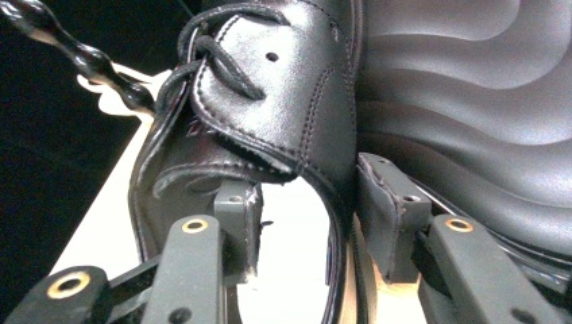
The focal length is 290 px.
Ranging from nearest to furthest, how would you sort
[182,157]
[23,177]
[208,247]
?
1. [208,247]
2. [182,157]
3. [23,177]

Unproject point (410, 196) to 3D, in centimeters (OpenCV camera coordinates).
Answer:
(3.3, 0.9, 7.7)

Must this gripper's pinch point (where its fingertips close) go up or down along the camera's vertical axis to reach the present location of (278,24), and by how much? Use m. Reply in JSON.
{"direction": "up", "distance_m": 0.063}

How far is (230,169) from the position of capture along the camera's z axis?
0.078m

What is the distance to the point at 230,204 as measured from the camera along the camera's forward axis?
0.241ft

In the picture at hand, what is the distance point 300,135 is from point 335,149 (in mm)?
14

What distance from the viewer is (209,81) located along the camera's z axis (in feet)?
0.284

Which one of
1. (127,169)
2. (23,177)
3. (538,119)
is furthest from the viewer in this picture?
(23,177)

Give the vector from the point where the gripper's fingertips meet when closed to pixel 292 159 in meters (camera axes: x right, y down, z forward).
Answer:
(-0.007, -0.007, -0.033)

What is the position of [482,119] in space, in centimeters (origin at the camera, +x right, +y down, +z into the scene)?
(10.2, -2.2, 15.1)

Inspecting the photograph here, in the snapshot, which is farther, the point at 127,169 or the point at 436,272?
the point at 127,169

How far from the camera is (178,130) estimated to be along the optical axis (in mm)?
90

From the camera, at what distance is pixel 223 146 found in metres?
0.082

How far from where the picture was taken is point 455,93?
0.161 m

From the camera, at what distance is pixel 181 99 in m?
0.090

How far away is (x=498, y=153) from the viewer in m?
0.144

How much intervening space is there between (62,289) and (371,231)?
0.077 meters

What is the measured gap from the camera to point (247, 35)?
106mm

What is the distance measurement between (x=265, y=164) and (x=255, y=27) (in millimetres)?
62

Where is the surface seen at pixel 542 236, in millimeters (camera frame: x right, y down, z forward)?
(114, 33, 129)

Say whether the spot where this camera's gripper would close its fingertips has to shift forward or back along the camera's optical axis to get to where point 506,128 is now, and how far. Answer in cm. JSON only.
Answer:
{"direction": "forward", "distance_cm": 3.2}

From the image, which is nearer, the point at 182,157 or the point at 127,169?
the point at 182,157

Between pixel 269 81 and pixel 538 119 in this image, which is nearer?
pixel 269 81

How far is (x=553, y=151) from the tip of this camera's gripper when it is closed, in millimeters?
116

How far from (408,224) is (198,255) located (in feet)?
0.171

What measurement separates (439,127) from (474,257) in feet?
0.383

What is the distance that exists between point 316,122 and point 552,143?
12.0 cm
